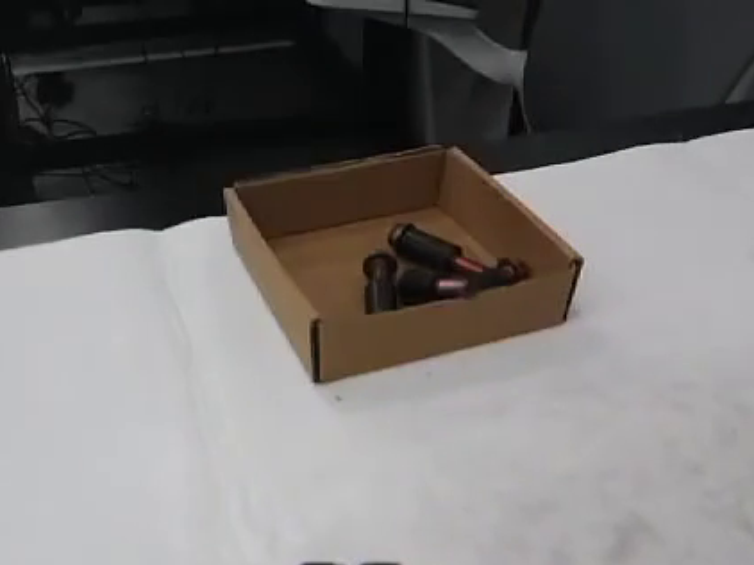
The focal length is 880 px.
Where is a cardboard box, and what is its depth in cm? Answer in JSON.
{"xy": [306, 227], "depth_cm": 56.0}
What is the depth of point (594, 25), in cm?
114.3
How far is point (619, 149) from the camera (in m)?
0.660
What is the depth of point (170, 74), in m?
2.687
